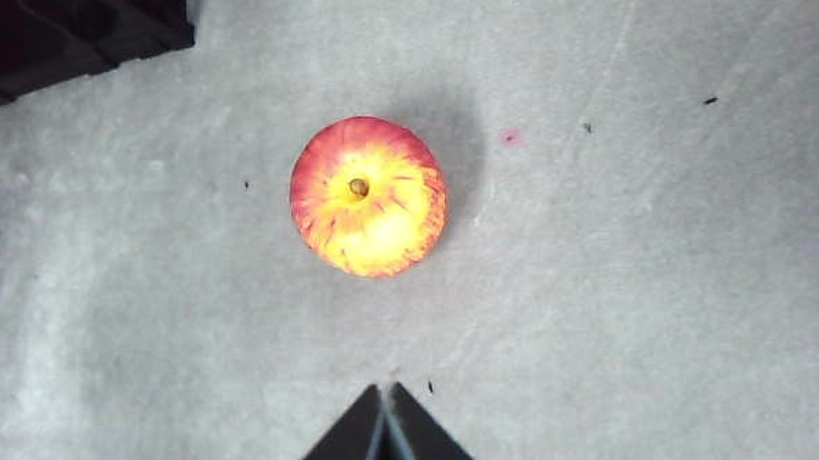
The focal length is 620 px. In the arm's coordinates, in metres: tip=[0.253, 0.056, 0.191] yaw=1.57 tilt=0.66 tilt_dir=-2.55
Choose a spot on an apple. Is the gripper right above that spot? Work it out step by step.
Apple: at (369, 195)
Going straight down, the gripper lands at: (534, 393)
Error right in the picture ~ -0.059 m
Error up in the picture ~ 0.086 m
Picture right, in the arm's axes = (cos(yaw), sin(yaw)) = (cos(1.57), sin(1.57)) = (0.001, 1.000)
Picture up, in the arm's axes = (-sin(yaw), cos(yaw)) = (-1.000, 0.001)
Move = error right * picture right + error up * picture up = -0.059 * (0.001, 1.000) + 0.086 * (-1.000, 0.001) = (-0.086, -0.059) m
Target = tip + move = (0.253, 0.056) + (-0.086, -0.059) = (0.167, -0.003) m
Length of the move = sqrt((-0.086)**2 + (-0.059)**2) = 0.104 m
Lined up (within 0.02 m)? 0.104 >= 0.02, so no
